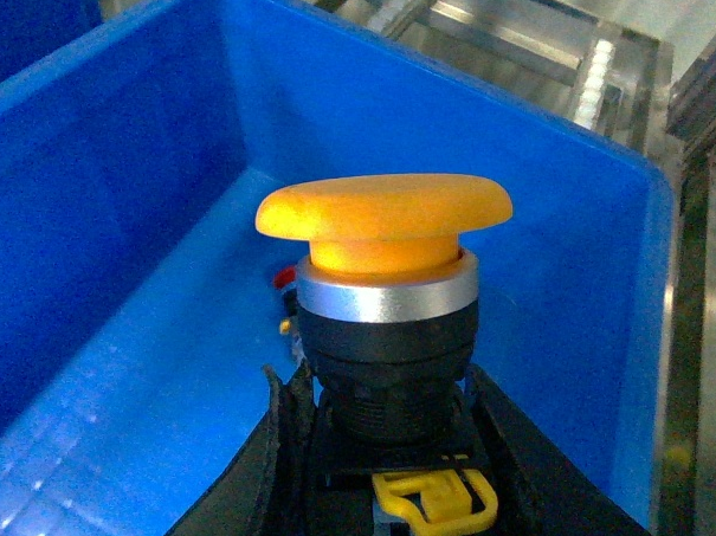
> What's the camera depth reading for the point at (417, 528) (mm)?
Roughly 67 mm from the viewpoint.
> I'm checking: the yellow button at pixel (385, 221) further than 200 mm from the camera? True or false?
false
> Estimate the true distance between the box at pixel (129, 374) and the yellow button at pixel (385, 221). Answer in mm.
314 mm or so.
